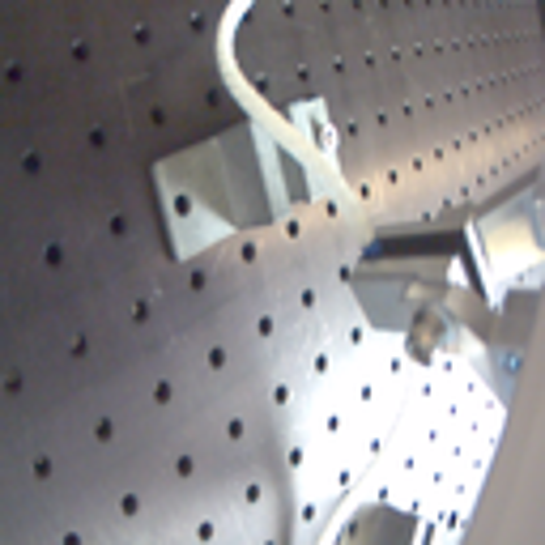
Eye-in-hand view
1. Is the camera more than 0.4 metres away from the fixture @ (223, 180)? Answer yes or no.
No.
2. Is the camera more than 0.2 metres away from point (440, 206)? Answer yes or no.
Yes.
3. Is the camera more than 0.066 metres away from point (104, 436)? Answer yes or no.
Yes.
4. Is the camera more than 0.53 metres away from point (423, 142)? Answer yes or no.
No.
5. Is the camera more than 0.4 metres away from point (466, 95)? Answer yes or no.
No.
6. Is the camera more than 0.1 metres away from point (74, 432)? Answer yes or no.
Yes.
